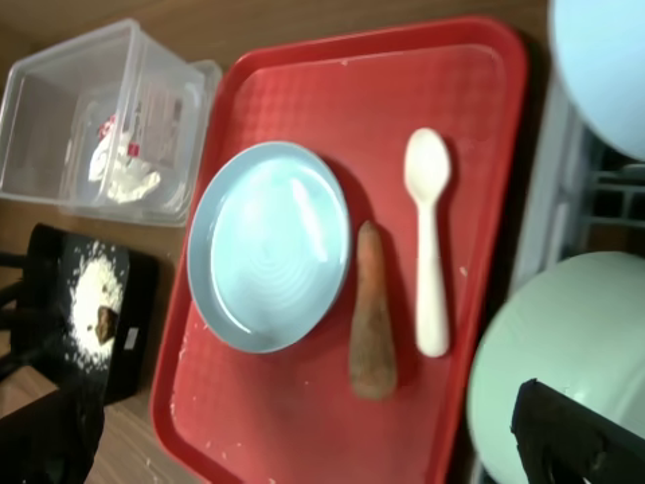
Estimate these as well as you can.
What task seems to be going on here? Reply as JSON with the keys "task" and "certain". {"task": "picking up or arranging food and tableware on a tray", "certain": false}
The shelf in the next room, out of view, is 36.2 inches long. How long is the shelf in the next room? The shelf in the next room is 36.2 inches long.
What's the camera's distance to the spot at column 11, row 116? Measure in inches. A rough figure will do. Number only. 23
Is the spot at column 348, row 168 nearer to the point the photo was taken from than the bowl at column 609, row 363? no
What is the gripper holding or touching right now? Nothing that can be seen
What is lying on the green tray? The tray is red, not green; a plate, a spoon and a carrot-like object lie on it
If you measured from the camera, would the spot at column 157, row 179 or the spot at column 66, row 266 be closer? spot at column 157, row 179
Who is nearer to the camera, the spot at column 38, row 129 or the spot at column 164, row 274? spot at column 164, row 274
